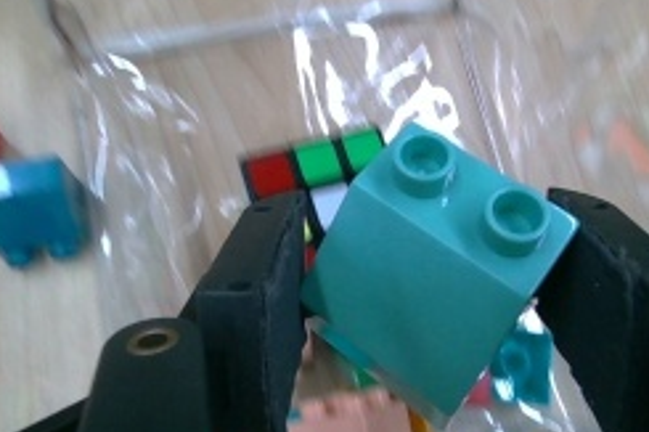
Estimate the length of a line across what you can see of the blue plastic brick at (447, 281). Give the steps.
Real size ≈ 2.8 cm
Edges: (339, 207), (512, 326)
Size in pixels = √((512 − 339)² + (326 − 207)²) = 210 px
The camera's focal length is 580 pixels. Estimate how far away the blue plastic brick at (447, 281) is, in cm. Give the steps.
Distance from the camera = focal length × real size ÷ size in pixels = 580 × 2.8 ÷ 210 = 7.7 cm
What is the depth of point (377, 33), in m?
0.304
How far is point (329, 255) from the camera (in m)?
0.084
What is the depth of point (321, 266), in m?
0.084
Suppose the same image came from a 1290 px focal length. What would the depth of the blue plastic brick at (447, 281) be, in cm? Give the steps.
Distance from the camera = focal length × real size ÷ size in pixels = 1290 × 2.8 ÷ 210 = 17.2 cm
